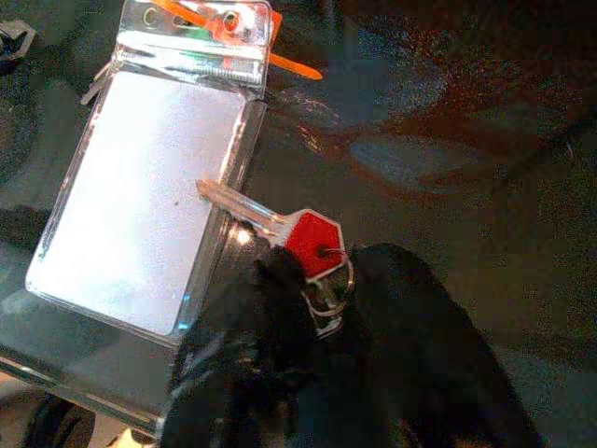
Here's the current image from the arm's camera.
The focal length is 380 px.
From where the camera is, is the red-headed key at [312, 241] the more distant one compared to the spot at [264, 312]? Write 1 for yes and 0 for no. 1
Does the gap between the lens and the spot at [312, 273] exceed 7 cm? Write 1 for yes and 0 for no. 1
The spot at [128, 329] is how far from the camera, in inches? 4.1 in
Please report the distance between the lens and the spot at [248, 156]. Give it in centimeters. 11.7 cm
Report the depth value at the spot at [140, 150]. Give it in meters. 0.114 m
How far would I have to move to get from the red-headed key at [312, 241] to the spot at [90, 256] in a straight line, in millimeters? 66 mm
